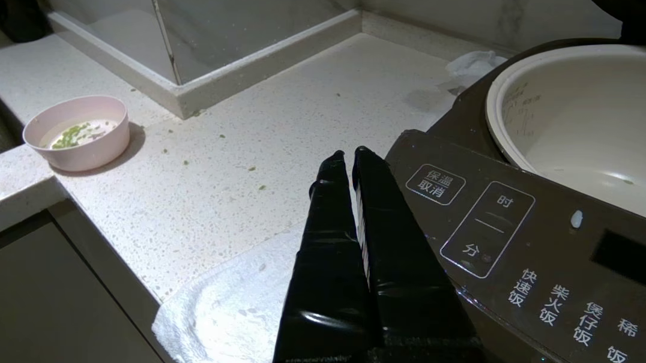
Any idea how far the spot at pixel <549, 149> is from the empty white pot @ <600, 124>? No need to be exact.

5 centimetres

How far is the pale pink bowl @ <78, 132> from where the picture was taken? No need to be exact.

54 centimetres

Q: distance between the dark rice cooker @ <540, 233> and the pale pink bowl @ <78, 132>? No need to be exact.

58 centimetres

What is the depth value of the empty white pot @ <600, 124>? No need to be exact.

36 centimetres

